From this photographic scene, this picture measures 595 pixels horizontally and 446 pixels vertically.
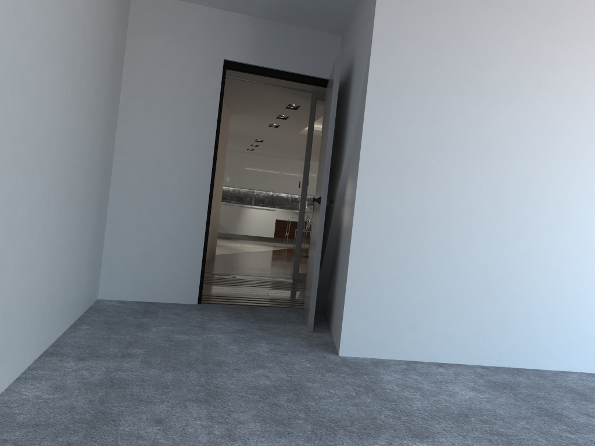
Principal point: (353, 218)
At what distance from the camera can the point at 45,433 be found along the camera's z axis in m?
1.74

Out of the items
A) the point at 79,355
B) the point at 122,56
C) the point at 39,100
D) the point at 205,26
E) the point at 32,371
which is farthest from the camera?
the point at 205,26

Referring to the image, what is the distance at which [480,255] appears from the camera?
328cm

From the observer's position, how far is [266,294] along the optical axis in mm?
5221

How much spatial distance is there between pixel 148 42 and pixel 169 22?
0.24 meters

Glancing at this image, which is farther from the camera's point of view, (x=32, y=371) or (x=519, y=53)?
(x=519, y=53)

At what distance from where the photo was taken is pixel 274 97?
7.35 meters

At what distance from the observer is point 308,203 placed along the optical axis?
22.4ft

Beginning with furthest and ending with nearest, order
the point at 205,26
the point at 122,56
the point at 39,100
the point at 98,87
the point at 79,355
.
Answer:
1. the point at 205,26
2. the point at 122,56
3. the point at 98,87
4. the point at 79,355
5. the point at 39,100

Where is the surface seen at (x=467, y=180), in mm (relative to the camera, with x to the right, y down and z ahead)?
(726, -240, 3260)

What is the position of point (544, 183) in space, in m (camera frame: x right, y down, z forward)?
(1.25, -0.23, 3.34)

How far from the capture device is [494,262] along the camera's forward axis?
3.29 m

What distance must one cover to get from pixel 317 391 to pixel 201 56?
305cm

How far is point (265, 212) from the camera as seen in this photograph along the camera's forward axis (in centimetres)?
1469

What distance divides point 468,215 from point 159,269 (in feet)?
8.41

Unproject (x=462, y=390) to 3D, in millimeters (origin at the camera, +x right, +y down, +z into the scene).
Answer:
(578, 917, 2714)

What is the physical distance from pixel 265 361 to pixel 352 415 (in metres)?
0.83

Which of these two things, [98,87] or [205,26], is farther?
[205,26]

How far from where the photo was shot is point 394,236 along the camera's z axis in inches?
126

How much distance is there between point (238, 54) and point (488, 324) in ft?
9.83

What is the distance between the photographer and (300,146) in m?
12.2

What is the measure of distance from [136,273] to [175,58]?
1.80 meters
